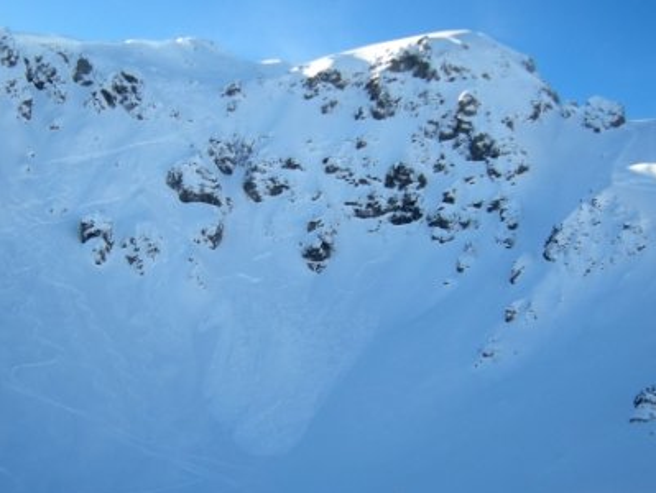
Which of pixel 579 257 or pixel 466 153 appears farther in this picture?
pixel 466 153

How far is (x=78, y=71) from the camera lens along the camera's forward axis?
6509cm

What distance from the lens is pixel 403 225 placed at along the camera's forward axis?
213 ft

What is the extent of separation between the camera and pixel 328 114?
7196 centimetres

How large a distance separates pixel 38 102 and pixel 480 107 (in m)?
41.4

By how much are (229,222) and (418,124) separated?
21.8m

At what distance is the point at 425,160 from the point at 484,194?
6.36 m

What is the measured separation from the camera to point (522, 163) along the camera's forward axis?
69.4m

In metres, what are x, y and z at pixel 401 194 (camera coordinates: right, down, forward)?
(6.52, -4.56, 65.95)

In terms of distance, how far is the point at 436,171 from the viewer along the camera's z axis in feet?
223

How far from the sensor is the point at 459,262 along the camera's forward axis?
60809mm

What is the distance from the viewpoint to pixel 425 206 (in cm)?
6568

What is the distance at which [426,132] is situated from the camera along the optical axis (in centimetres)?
7077

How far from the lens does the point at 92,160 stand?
5957cm

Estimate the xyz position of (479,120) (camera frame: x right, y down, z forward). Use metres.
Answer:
(14.29, -11.89, 71.75)

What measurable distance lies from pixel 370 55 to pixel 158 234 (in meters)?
35.2

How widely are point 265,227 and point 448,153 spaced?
19.1m

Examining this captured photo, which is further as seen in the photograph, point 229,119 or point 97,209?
point 229,119

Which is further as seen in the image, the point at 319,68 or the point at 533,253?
the point at 319,68

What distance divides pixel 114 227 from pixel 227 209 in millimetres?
10990

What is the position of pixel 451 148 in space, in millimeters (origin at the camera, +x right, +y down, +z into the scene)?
(11438, -9074, 70030)
